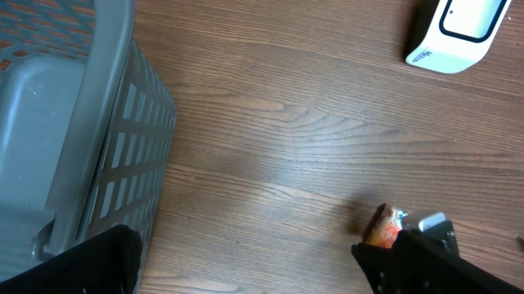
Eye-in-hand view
Q1. How far to go forward till I'm level with the grey plastic basket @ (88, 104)? Round it.
A1. approximately 4cm

Q2. sideways move needed to align with the grey plastic basket? Round it.
A2. left by 8cm

